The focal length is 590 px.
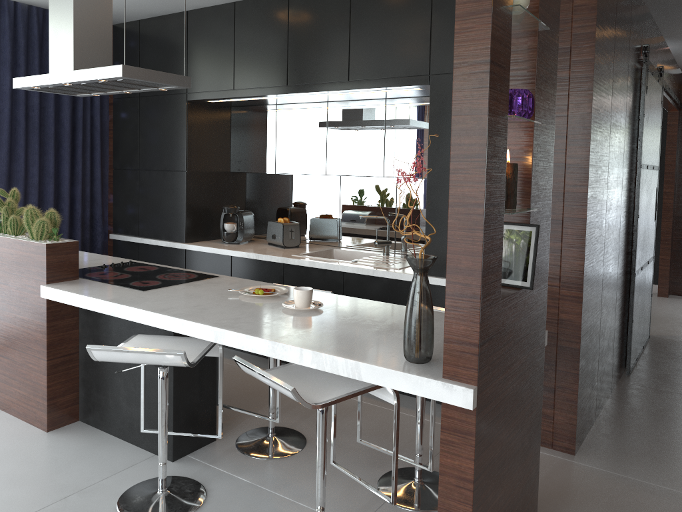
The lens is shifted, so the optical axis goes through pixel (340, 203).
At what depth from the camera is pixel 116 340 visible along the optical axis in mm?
2928

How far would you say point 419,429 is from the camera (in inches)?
99.0

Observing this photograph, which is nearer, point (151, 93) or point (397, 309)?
point (397, 309)

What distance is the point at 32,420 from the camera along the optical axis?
3.06m

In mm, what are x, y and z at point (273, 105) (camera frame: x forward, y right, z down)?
(4672, -537, -776)

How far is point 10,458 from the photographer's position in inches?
107

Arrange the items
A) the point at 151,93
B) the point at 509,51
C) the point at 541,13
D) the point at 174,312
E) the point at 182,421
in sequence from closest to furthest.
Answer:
the point at 509,51 → the point at 541,13 → the point at 174,312 → the point at 182,421 → the point at 151,93

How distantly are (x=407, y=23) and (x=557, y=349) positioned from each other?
6.51ft

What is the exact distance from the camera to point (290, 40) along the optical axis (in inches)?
155

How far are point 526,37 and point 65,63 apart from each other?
2581mm

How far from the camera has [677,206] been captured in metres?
6.77

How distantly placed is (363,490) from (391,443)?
0.47 metres

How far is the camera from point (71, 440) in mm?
2912

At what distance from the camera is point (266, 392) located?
3.59 m

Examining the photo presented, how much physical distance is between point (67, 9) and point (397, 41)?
6.20 ft

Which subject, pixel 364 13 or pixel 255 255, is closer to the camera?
pixel 364 13

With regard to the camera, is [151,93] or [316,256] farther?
[151,93]

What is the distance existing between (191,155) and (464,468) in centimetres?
346

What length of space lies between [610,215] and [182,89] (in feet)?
10.4

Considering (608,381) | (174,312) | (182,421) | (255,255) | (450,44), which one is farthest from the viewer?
(255,255)

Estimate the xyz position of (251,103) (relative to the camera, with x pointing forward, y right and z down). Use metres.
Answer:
(4.65, -0.71, -0.79)

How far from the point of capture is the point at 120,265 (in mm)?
3512

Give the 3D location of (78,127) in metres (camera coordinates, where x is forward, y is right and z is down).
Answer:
(4.85, -2.16, -0.63)
